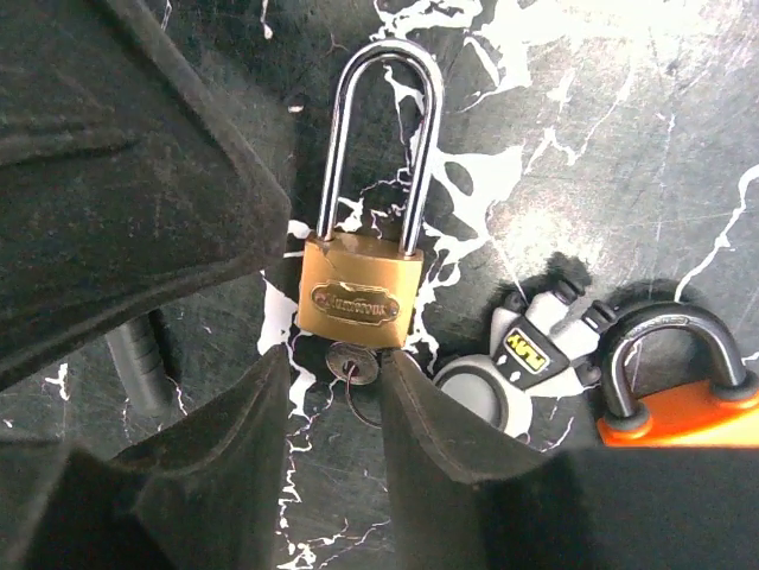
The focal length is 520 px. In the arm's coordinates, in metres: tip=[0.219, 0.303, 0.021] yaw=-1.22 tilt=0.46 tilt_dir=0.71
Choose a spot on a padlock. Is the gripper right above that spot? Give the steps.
Padlock: at (362, 272)
Spot straight below the gripper: (315, 343)
Offset right in the image ≈ 0.015 m
Offset up in the image ≈ 0.030 m
Image right, in the arm's axes = (cos(yaw), sin(yaw)) = (cos(-1.22), sin(-1.22)) = (0.344, -0.939)
Image up, in the arm's axes = (-sin(yaw), cos(yaw)) = (0.939, 0.344)
Move = offset right · image right + offset up · image up = 0.015 · (0.344, -0.939) + 0.030 · (0.939, 0.344) = (0.033, -0.004) m
New position = tip + move = (0.219, 0.303) + (0.033, -0.004) = (0.252, 0.299) m
Distance to move = √(0.033² + (-0.004)²) = 0.033 m
Lined up (within 0.02 m)? 0.033 ≥ 0.02, so no
